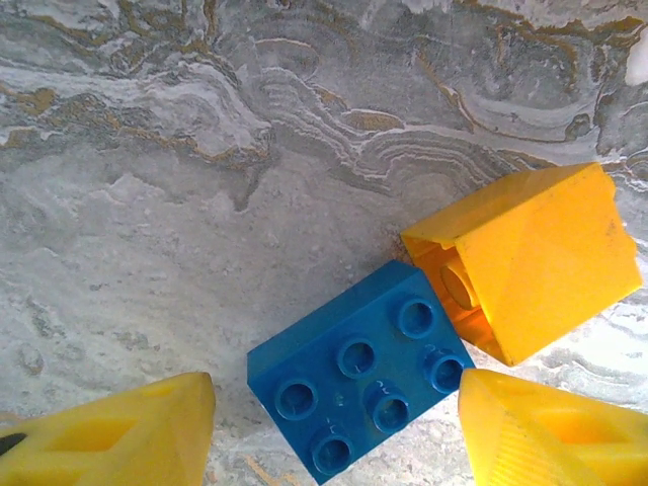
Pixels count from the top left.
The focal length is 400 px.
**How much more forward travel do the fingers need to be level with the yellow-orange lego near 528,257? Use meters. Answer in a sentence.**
The forward distance from the fingertips along the approach axis to the yellow-orange lego near 528,257 is 0.007 meters.

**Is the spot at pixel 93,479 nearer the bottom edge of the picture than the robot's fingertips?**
Yes.

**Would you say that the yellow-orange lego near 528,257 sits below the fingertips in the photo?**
No.

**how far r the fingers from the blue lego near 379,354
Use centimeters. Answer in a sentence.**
The blue lego near 379,354 lies roughly 1.4 centimeters from the fingertips.

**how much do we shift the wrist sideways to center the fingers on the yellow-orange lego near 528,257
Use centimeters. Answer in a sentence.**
Laterally, the yellow-orange lego near 528,257 lies away from the gripper tips by 4.1 centimeters to the right.

